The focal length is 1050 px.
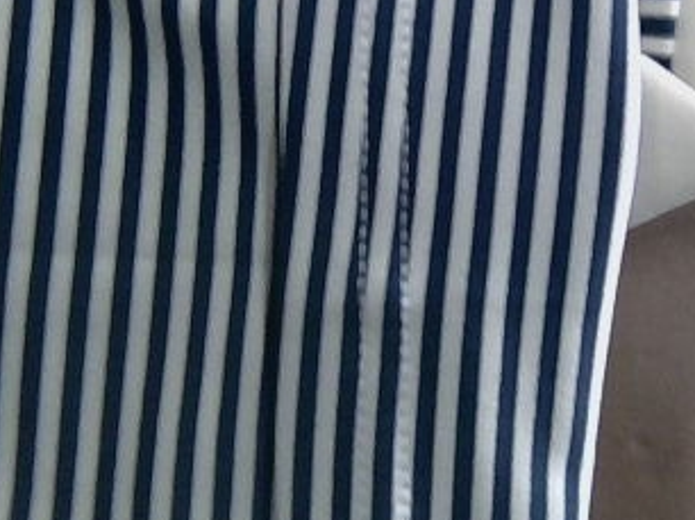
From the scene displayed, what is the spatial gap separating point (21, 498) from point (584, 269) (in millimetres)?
96

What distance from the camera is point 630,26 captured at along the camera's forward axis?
16.5 cm

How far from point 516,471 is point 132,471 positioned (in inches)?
2.40

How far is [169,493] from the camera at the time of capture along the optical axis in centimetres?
17.4

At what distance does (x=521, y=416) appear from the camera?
16.8 centimetres

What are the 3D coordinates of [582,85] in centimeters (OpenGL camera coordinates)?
(3.8, 2.8, -16.6)

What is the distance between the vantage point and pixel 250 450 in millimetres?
174

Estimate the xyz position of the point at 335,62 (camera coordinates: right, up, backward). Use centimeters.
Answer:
(-0.2, 3.1, -16.7)

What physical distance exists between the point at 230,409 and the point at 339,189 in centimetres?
4.0

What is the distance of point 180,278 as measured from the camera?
0.572ft

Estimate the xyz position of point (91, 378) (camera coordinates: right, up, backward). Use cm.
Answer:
(-4.0, -1.9, -17.4)

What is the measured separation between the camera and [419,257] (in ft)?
0.55

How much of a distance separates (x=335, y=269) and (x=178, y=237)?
0.03 m

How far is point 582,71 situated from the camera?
166 millimetres

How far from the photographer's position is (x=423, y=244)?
16.7 cm

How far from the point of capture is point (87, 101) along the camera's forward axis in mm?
172

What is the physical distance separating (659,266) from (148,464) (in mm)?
93

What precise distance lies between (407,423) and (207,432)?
0.105 ft
